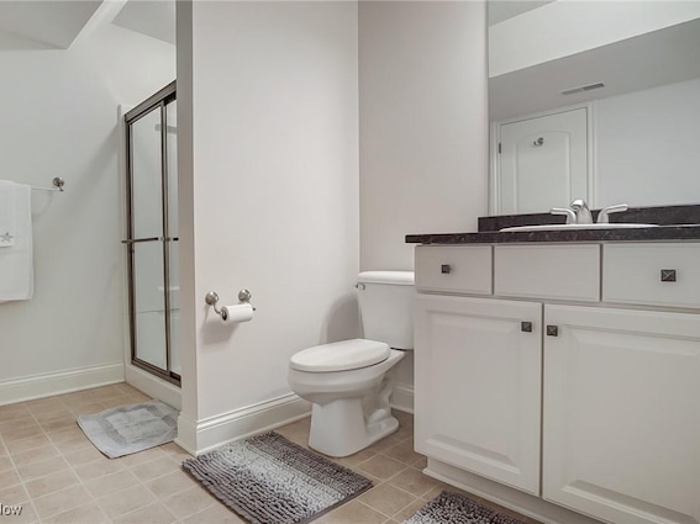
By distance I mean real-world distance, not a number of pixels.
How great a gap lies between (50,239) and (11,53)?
3.59 feet

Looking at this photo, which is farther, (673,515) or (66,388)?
(66,388)

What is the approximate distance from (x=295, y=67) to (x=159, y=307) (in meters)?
1.58

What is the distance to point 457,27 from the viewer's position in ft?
6.82

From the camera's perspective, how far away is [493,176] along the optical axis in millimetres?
1976

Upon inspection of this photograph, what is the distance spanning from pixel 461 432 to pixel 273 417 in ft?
3.32

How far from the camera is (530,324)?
1.27 m

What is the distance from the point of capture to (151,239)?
8.45ft

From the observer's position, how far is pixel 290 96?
216 centimetres

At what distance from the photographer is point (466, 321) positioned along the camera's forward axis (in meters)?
1.41

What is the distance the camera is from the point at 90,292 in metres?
2.75

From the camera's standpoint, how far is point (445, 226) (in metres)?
2.15

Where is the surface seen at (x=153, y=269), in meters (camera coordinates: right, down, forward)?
(-1.20, 0.05, 2.57)

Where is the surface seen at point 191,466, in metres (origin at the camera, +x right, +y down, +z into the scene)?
(-0.63, 0.81, 1.67)

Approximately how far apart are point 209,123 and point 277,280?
786 millimetres

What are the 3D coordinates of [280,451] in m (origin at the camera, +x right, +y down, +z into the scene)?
(-0.30, 0.81, 1.81)

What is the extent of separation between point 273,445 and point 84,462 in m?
0.77

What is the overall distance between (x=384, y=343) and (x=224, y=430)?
0.83m

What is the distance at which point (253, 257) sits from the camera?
2006 mm

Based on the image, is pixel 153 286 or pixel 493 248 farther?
pixel 153 286

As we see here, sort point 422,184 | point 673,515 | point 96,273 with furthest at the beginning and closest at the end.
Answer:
point 96,273, point 422,184, point 673,515

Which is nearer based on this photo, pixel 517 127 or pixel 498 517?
pixel 498 517

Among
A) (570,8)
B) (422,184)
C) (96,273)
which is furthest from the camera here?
(96,273)
